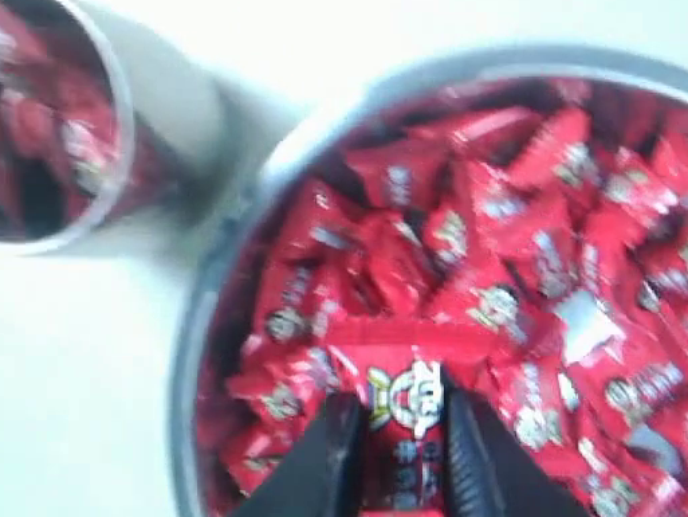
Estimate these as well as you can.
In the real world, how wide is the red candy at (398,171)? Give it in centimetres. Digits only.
2.6
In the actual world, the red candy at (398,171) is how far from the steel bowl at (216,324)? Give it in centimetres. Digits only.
7.5
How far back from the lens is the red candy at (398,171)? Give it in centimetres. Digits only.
20.5
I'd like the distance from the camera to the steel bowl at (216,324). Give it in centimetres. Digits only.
21.0
